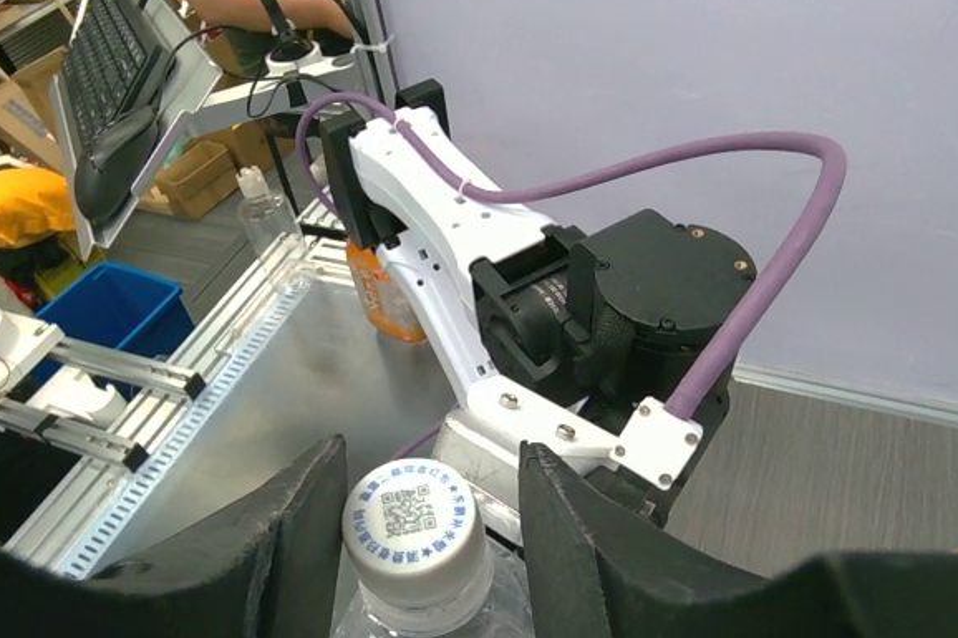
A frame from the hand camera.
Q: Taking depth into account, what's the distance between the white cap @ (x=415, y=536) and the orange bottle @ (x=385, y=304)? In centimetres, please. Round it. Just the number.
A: 66
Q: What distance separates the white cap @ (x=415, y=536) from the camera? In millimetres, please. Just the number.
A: 130
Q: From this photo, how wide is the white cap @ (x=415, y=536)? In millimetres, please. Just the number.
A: 27
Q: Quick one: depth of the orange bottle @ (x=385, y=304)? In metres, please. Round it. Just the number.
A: 0.78
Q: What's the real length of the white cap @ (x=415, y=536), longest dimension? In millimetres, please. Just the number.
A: 40
